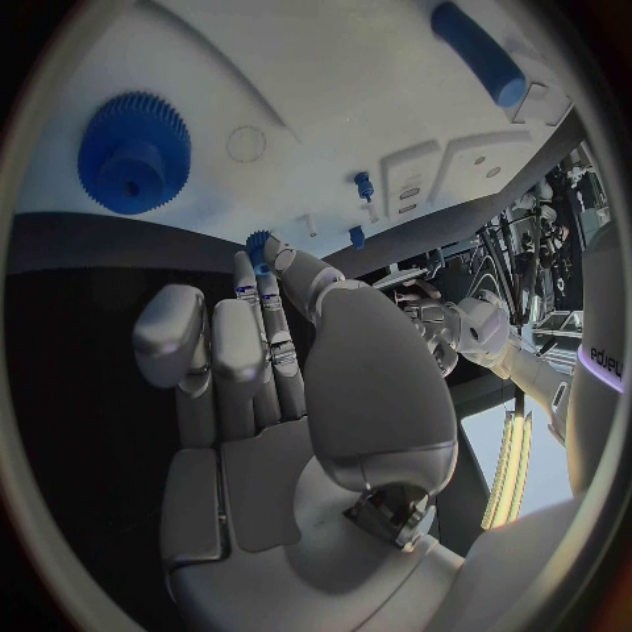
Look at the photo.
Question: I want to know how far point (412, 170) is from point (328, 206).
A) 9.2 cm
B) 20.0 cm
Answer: A) 9.2 cm

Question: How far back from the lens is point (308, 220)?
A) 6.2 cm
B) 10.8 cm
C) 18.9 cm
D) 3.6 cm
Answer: C) 18.9 cm

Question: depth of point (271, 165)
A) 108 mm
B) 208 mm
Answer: A) 108 mm

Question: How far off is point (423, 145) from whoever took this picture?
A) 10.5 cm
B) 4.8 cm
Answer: A) 10.5 cm

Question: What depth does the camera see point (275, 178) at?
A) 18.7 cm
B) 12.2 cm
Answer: B) 12.2 cm

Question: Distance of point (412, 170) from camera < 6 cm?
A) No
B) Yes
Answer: A) No

